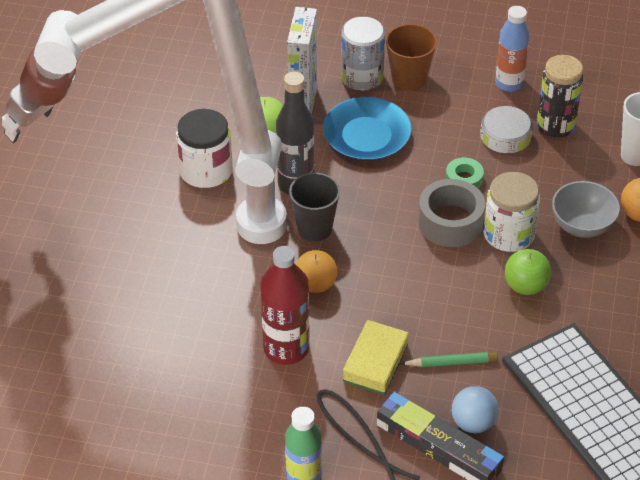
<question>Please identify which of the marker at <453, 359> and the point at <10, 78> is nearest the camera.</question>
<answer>The marker at <453, 359>, by the look of it.</answer>
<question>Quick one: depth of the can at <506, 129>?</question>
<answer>Approximately 8.9 feet.</answer>
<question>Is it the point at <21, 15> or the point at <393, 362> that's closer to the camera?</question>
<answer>The point at <393, 362>, by the look of it.</answer>
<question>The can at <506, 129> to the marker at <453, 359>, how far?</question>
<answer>My estimate is 1.6 feet.</answer>
